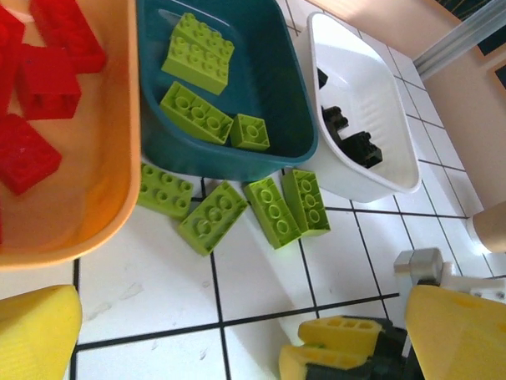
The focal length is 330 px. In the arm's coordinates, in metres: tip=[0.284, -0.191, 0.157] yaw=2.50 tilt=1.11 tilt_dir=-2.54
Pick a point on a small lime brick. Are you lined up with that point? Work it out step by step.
Small lime brick: pixel (165, 194)
Where the gripper would land, going straight down: (106, 344)
Gap right in the image: about 0.020 m
Gap up in the image: about 0.104 m
Image right, in the arm's axes = (cos(yaw), sin(yaw)) = (cos(2.50), sin(2.50)) = (-0.801, 0.598)
Image up, in the arm's axes = (-sin(yaw), cos(yaw)) = (-0.598, -0.801)
Move = gap right * image right + gap up * image up = 0.020 * (-0.801, 0.598) + 0.104 * (-0.598, -0.801) = (-0.078, -0.071) m
New position = tip + move = (0.284, -0.191) + (-0.078, -0.071) = (0.206, -0.262) m
Distance to move = sqrt((-0.078)^2 + (-0.071)^2) = 0.105 m
Lined up (within 0.02 m)? 0.105 >= 0.02, so no
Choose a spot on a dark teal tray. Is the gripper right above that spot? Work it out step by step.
Dark teal tray: pixel (265, 88)
Where the gripper would land, going straight down: (106, 344)
Gap right in the image: about 0.111 m
Gap up in the image: about 0.259 m
Image right, in the arm's axes = (cos(yaw), sin(yaw)) = (cos(2.50), sin(2.50)) = (-0.801, 0.598)
Image up, in the arm's axes = (-sin(yaw), cos(yaw)) = (-0.598, -0.801)
Move = gap right * image right + gap up * image up = 0.111 * (-0.801, 0.598) + 0.259 * (-0.598, -0.801) = (-0.244, -0.141) m
New position = tip + move = (0.284, -0.191) + (-0.244, -0.141) = (0.040, -0.332) m
Distance to move = sqrt((-0.244)^2 + (-0.141)^2) = 0.282 m
Lined up (within 0.02 m)? 0.282 >= 0.02, so no
